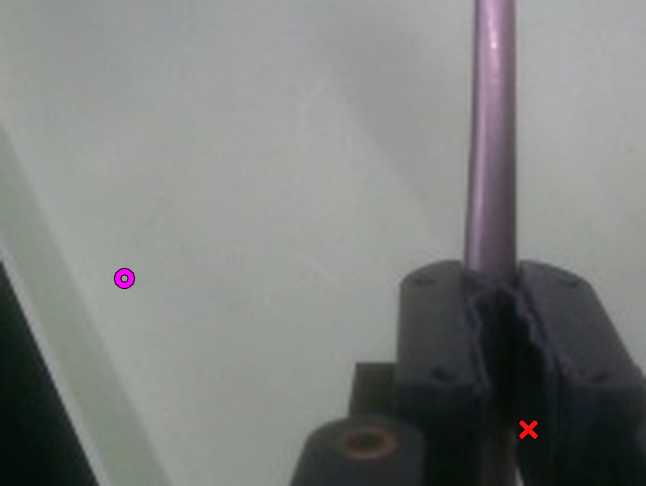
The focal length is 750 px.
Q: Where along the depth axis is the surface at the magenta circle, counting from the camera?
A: Roughly 19.3 centimetres.
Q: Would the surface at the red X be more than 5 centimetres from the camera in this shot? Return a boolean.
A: true
